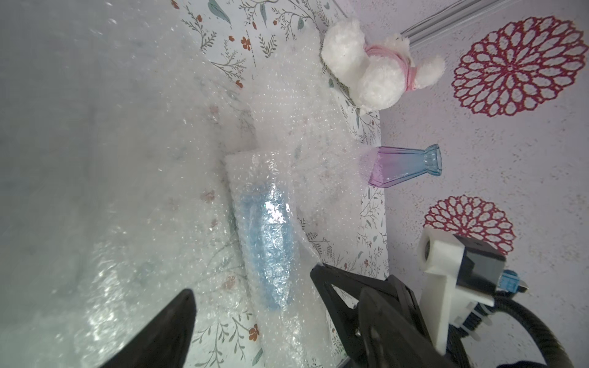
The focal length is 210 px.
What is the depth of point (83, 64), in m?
0.159
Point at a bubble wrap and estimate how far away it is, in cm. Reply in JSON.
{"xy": [281, 258], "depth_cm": 21.9}
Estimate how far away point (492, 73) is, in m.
0.506
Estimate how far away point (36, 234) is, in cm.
13.6
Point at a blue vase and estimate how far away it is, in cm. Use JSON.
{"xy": [402, 164], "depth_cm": 43.2}
